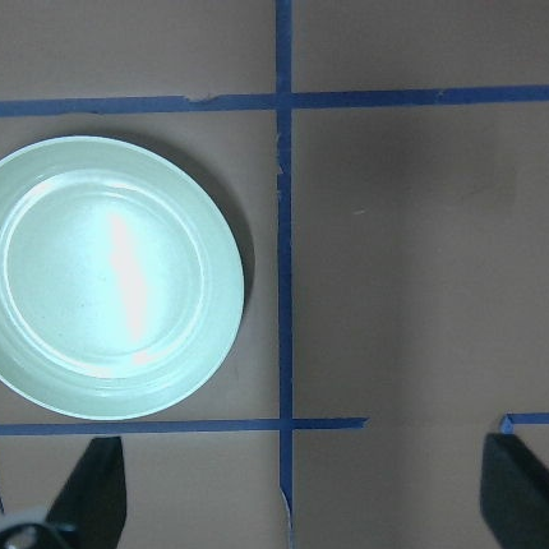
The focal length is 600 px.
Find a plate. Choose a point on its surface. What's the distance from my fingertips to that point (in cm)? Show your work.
Where the fingertips would meet: at (301, 449), depth ~ 15.9 cm
Plate: at (93, 273), depth ~ 41.3 cm
Ahead = object depth - fingertip depth = 41.3 - 15.9 = 25.4 cm
Right of the fingertips ~ -12.5 cm
Down from the fingertips ~ -6.0 cm
Distance = sqrt(ahead**2 + right**2 + down**2) = sqrt(25.4**2 + (-12.5)**2 + (-6.0)**2) = 28.9 cm
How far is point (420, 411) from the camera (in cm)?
45.6
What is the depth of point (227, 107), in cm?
38.2
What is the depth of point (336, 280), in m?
0.421
